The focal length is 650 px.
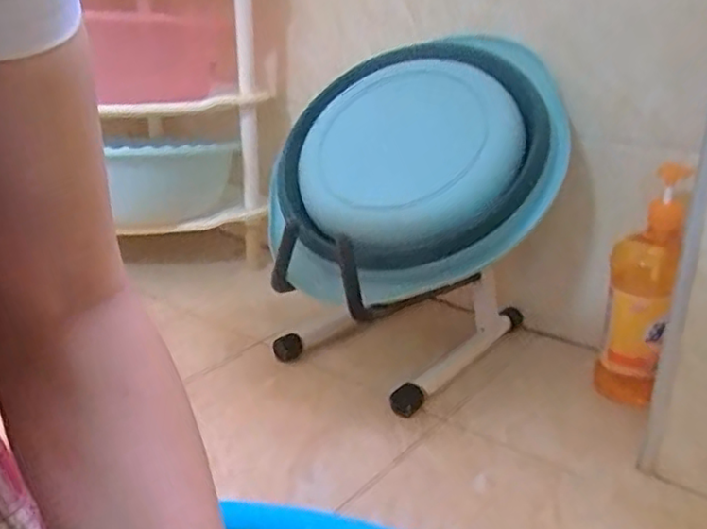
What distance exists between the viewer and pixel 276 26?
1.11 metres

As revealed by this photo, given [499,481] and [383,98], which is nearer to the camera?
[499,481]

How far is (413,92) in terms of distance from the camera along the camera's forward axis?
0.79 m

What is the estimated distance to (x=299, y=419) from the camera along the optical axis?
0.75 meters

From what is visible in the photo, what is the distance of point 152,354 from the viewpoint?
11.86 inches

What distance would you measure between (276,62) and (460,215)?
564 millimetres

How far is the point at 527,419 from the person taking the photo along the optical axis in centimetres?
75.0

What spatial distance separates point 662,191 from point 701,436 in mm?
271

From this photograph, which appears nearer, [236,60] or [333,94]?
[333,94]

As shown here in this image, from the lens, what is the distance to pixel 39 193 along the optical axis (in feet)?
0.88

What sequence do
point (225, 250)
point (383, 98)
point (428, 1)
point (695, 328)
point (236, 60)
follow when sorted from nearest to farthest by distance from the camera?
point (695, 328) < point (383, 98) < point (428, 1) < point (236, 60) < point (225, 250)

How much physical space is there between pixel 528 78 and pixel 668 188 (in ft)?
0.68

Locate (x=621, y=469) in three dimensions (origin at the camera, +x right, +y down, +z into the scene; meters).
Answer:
(0.275, 0.210, 0.665)

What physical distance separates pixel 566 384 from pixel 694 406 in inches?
8.14

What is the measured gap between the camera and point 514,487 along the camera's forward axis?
0.64m

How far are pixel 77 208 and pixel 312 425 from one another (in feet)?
1.69

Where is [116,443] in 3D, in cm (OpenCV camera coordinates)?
(-10.1, 7.6, 27.6)

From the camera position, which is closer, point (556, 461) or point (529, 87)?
point (556, 461)

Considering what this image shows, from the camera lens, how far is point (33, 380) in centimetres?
27.6

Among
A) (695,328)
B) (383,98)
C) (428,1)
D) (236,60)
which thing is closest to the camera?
(695,328)

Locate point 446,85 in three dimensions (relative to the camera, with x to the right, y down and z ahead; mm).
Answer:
(112, -215, 780)

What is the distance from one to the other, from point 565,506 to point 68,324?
505mm

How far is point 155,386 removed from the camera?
292 mm
